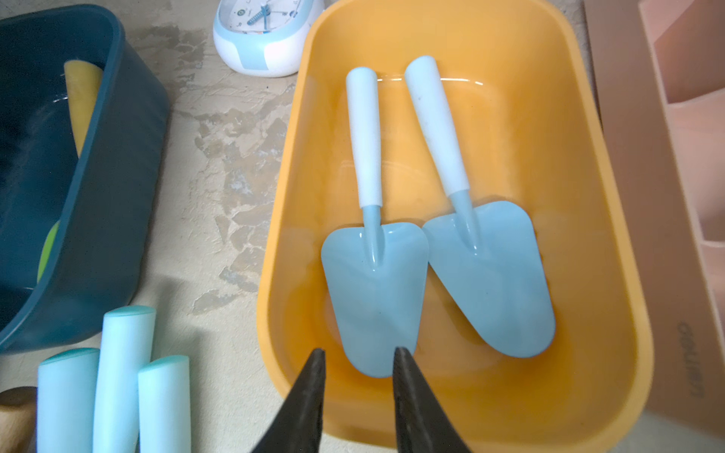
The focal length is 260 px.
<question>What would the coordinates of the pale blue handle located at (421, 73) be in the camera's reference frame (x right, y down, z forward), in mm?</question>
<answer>(49, -109, 197)</answer>
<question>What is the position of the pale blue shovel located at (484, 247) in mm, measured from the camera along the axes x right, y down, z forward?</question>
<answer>(82, 14, 166)</answer>
